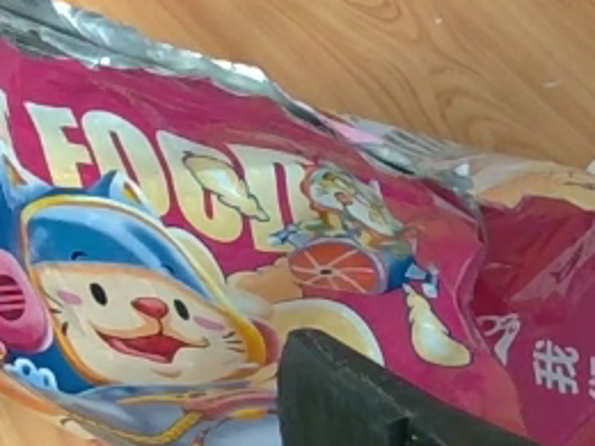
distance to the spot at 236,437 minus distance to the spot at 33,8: 110 mm.
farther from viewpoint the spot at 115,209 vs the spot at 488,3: The spot at 488,3.
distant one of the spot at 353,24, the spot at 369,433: The spot at 353,24.
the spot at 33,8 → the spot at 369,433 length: 133 mm.
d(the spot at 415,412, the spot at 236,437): 214 mm.
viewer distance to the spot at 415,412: 110 mm.
